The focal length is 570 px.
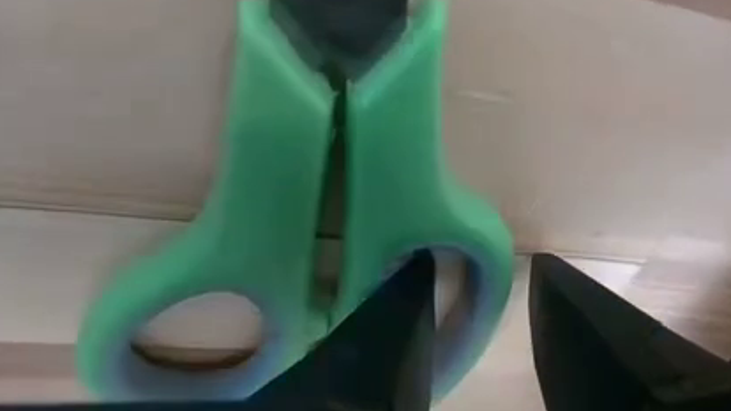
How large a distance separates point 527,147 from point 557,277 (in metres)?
0.023

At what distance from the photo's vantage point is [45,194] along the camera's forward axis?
0.099 meters

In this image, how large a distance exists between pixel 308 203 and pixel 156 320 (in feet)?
0.149

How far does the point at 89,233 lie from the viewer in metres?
0.105

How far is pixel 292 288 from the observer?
0.328ft

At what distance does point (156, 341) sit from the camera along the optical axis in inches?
4.63

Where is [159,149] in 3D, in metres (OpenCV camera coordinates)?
(-0.032, -0.009, 0.093)

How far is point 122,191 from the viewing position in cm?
9.9

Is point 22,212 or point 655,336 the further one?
point 22,212

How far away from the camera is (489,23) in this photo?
80 millimetres

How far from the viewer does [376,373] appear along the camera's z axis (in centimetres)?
6.4

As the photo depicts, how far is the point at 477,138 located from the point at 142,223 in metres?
0.059

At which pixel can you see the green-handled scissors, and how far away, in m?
[311,196], 0.087 m

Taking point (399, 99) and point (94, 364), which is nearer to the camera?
point (399, 99)

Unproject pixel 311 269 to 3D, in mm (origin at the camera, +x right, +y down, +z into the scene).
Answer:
(-9, 11, 99)

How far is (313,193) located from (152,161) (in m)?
0.028

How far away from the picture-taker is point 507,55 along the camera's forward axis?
0.277 feet
